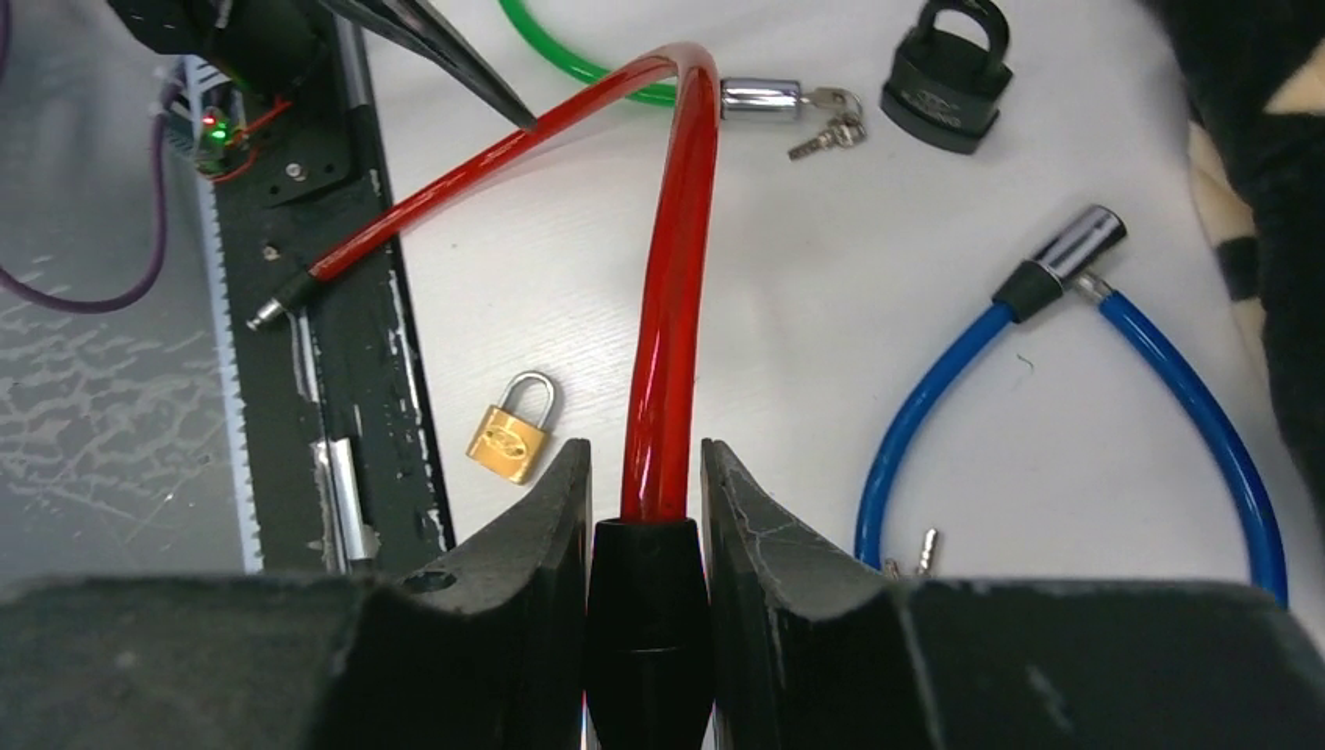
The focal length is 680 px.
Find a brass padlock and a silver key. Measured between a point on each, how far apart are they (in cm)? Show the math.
Brass padlock: at (503, 449), depth ≈ 35.9 cm
Silver key: at (844, 133), depth ≈ 35.5 cm
Difference in the image plane ≈ 24.6 cm
Depth difference = 35.9 − 35.5 = 0.4 cm
Total distance = √(difference in the image plane² + depth difference²) = √(24.6² + 0.4²) = 24.6 cm
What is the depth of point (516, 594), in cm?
6.6
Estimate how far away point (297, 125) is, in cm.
42.3
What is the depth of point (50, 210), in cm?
47.0
